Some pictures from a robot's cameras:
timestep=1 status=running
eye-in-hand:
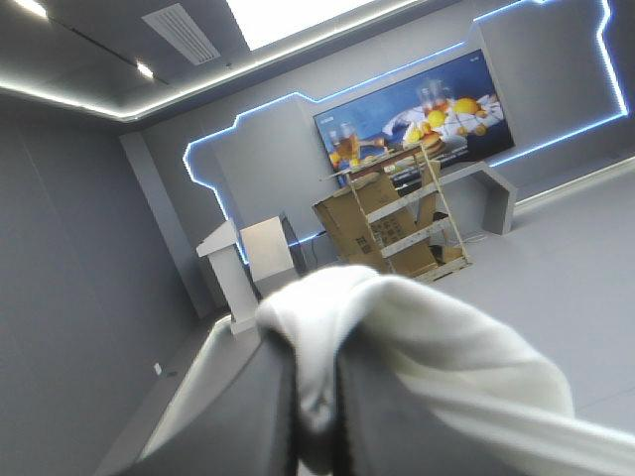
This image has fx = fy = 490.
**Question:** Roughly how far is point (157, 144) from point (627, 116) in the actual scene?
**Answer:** 18.1 ft

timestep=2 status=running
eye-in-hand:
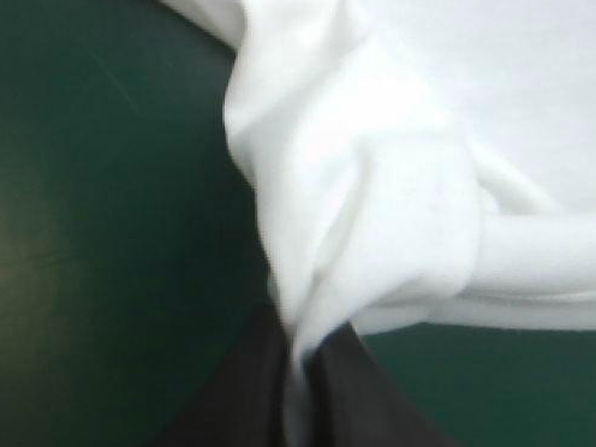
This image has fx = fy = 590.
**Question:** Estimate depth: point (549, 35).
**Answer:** 0.6 ft

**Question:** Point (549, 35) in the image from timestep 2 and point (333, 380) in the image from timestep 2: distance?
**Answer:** 0.5 ft

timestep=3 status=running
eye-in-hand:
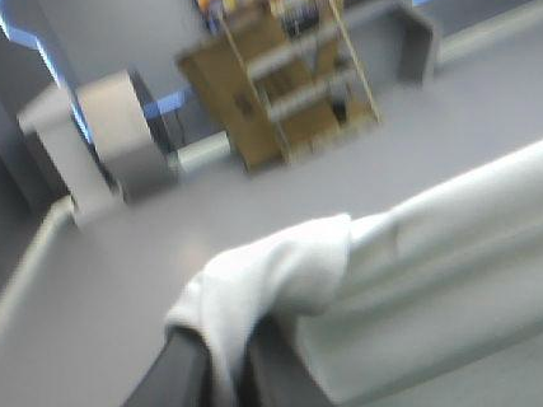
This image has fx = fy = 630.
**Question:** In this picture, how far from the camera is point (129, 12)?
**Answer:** 18.2 ft

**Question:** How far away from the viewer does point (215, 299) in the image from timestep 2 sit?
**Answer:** 0.6 ft

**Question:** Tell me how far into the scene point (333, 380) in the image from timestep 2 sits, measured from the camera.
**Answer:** 0.3 ft

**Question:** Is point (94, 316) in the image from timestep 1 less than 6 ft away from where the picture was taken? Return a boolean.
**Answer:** False

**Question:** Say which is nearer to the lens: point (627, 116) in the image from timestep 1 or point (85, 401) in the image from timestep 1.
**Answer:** Point (85, 401) in the image from timestep 1

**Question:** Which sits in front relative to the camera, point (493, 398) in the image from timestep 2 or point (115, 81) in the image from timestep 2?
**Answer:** Point (115, 81) in the image from timestep 2

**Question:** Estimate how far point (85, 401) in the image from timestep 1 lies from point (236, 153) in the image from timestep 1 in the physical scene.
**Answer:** 11.2 ft

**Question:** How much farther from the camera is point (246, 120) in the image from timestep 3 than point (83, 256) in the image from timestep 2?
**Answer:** 16.7 ft

